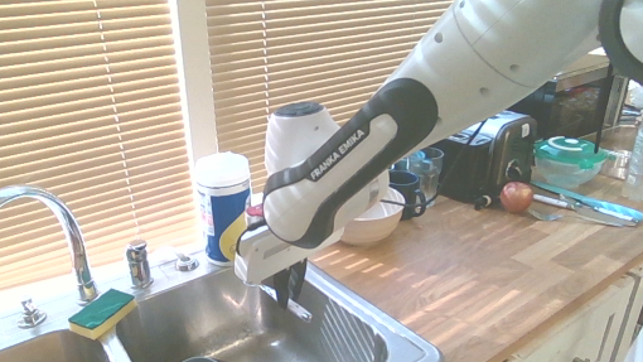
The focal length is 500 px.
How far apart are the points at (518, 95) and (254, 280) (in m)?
0.432
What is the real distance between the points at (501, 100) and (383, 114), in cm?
10.3
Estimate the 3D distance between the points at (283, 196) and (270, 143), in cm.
12.6
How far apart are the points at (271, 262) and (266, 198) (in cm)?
18.3
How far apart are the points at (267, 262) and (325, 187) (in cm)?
24.0
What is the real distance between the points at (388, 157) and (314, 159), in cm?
8.5
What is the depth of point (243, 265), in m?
0.726
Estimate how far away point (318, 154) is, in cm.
53.5
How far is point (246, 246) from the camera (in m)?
0.717
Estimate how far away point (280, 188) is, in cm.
57.6
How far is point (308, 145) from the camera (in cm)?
65.6
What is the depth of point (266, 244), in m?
0.722
